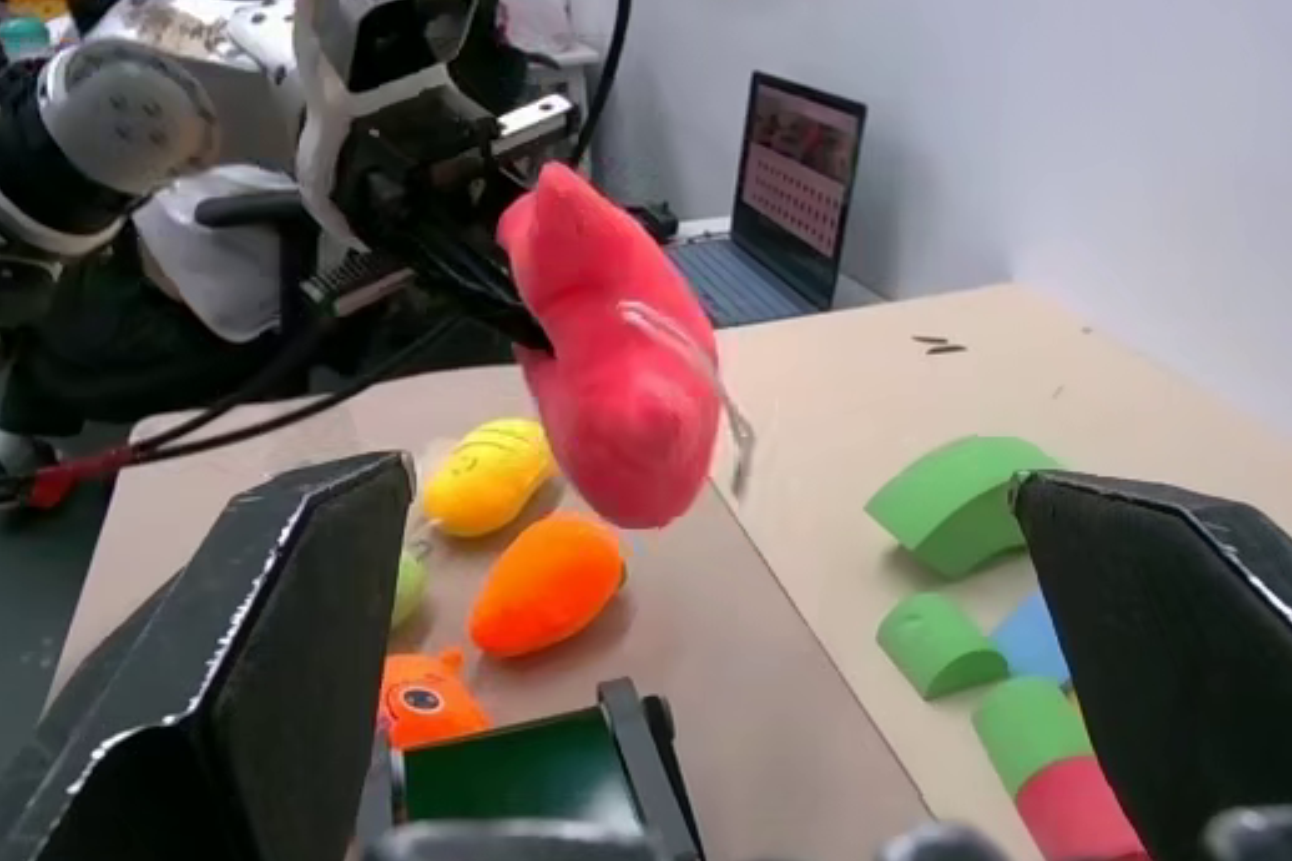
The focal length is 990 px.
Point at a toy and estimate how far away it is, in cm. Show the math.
Pixel: (627, 393)
Edges: (545, 170), (682, 513)
Apparent size = sqrt((682 - 545)**2 + (513 - 170)**2) = 369 px
Actual size ~ 10.2 cm
Depth = focal length * actual size / apparent size = 990 * 10.2 / 369 = 27.4 cm
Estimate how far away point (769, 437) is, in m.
0.70
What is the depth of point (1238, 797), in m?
0.07
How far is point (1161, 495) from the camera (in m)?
0.08
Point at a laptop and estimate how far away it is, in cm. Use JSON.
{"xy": [761, 273], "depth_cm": 124.4}
